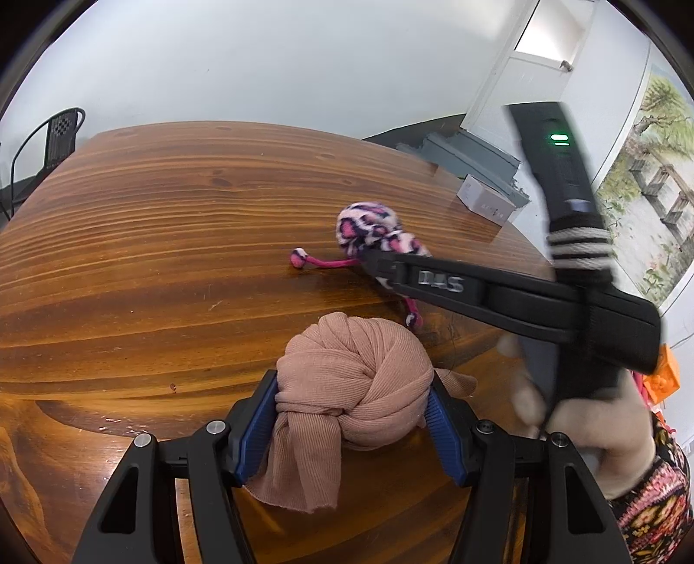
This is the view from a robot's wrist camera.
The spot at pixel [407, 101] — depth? 147.4cm
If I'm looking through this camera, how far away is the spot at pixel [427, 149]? 175.7cm
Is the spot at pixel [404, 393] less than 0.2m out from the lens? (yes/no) yes
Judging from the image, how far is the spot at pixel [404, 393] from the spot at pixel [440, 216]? 35.7cm
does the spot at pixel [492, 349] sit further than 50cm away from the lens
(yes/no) no
